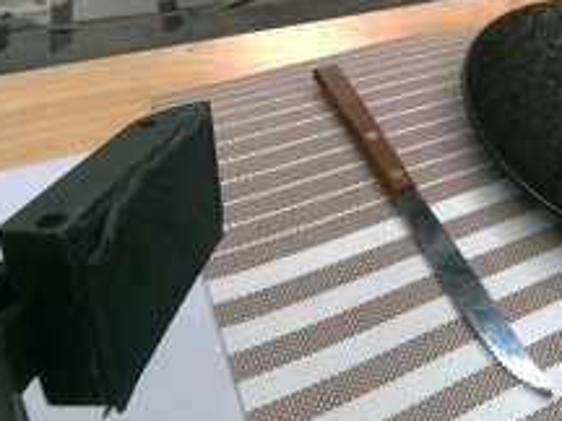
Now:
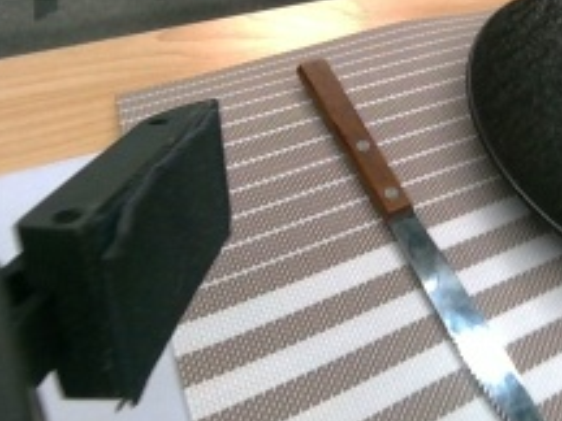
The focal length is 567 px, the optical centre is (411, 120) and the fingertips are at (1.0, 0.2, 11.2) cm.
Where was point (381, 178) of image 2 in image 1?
[389, 162]
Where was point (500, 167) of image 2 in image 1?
[495, 154]
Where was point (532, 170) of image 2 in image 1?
[518, 155]
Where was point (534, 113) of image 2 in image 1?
[521, 109]
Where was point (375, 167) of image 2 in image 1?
[384, 153]
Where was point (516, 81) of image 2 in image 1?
[505, 83]
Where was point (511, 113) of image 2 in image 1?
[501, 109]
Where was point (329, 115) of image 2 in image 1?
[342, 111]
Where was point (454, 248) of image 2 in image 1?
[452, 221]
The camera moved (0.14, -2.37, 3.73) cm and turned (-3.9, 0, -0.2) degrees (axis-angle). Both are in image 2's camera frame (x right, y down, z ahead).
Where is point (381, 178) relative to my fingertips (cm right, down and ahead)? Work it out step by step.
Match in image 1: (389, 162)
Lens distortion: small
With the camera's turn undone = (389, 162) rotated by (3.9, 0, 0.2) degrees = (389, 123)
Parallax in y = 123 − 178 = -55 px
Pixels from centre = 123 − 120 = 3 px
Depth = (focal length × move down − pixels from centre × move ahead) ÷ parallax = (567 × (-2.37) − 3 × 3.73) ÷ (-55) = (-1343.79 − 11.19) ÷ (-55) = -1354.98 ÷ (-55) = 24.6 cm
Right of the camera = (x − centre x) × depth ÷ focal length = (381 − 411) × 24.6 ÷ 567 = -1.3 cm
Down from the camera = (y − centre y) × depth ÷ focal length = (178 − 120) × 24.6 ÷ 567 = 2.5 cm
From the fingertips = (right, down, depth) − fingertips = (-1.3, 2.5, 24.6) − (1.0, 0.2, 11.2) = (-2.3, 2.3, 13.4) cm
Between the fingers? no
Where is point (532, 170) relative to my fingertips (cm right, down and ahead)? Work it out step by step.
Match in image 1: (518, 155)
Lens distortion: small
With the camera's turn undone = (518, 155) rotated by (3.9, 0, 0.2) degrees = (518, 117)
Parallax in y = 117 − 170 = -53 px
Pixels from centre = 117 − 120 = -3 px
Depth = (focal length × move down − pixels from centre × move ahead) ÷ parallax = (567 × (-2.37) − (-3) × 3.73) ÷ (-53) = (-1343.79 − (-11.19)) ÷ (-53) = -1332.6 ÷ (-53) = 25.1 cm
Right of the camera = (x − centre x) × depth ÷ focal length = (532 − 411) × 25.1 ÷ 567 = 5.4 cm
Down from the camera = (y − centre y) × depth ÷ focal length = (170 − 120) × 25.1 ÷ 567 = 2.2 cm
From the fingertips = (right, down, depth) − fingertips = (5.4, 2.2, 25.1) − (1.0, 0.2, 11.2) = (4.4, 2.0, 13.9) cm
Between the fingers? no
